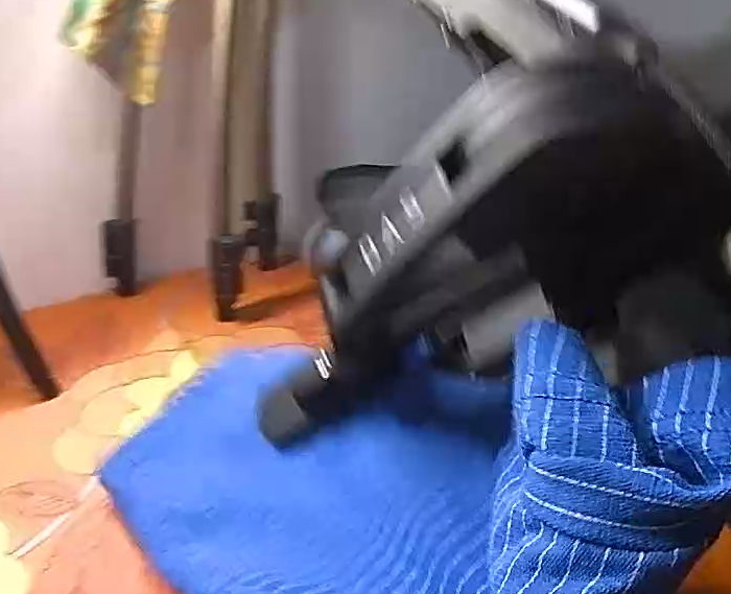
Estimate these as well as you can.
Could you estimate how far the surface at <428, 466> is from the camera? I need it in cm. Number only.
16.3
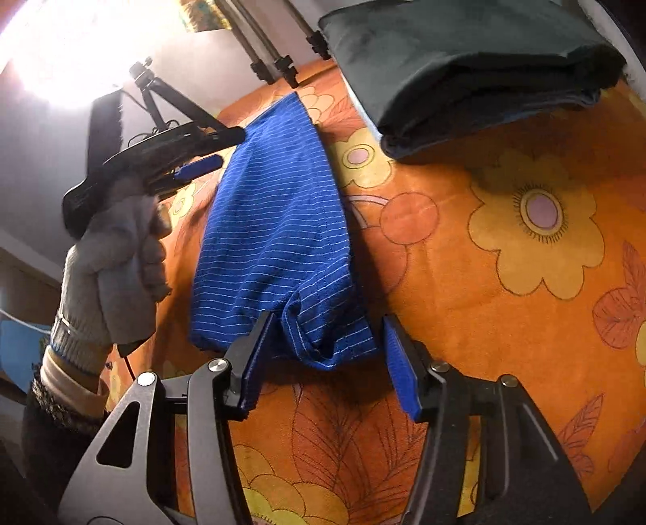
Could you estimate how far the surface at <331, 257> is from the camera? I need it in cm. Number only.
13.9
